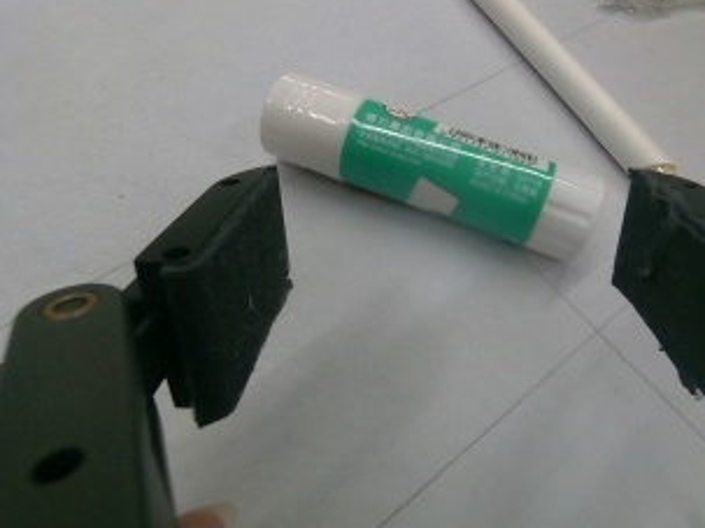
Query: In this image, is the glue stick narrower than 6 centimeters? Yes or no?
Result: yes
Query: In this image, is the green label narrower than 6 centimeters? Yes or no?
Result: yes
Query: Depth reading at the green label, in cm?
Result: 13.6
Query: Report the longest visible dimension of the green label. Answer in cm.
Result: 5.6
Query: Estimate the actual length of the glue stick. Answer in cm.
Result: 9.4
